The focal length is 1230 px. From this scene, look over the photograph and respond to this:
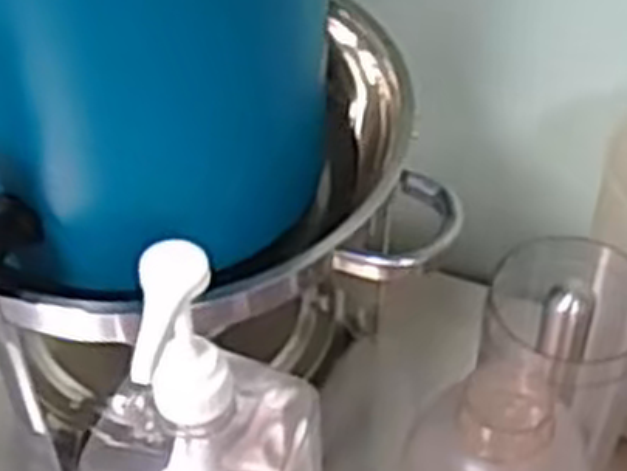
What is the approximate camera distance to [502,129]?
932 millimetres

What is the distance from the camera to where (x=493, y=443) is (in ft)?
1.846

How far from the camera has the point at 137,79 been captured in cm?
65.8

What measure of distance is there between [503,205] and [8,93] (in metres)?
0.427

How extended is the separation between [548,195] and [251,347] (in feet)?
0.820

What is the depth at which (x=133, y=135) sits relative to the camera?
674 millimetres

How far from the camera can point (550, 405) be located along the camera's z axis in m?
0.562

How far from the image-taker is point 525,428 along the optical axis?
1.846ft

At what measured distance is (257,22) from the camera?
64.8 centimetres

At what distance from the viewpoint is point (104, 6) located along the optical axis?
2.066 ft

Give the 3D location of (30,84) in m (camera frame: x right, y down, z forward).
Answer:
(-0.150, -0.081, 0.645)

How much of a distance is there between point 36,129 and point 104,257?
0.286ft

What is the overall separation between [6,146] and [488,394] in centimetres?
29.2

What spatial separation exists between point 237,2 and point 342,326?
341 millimetres

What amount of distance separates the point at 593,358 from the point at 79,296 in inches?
11.41

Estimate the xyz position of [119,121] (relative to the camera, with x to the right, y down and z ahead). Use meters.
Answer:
(-0.106, -0.062, 0.668)

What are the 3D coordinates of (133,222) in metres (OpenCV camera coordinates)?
(-0.103, -0.008, 0.697)

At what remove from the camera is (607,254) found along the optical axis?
65.6 centimetres
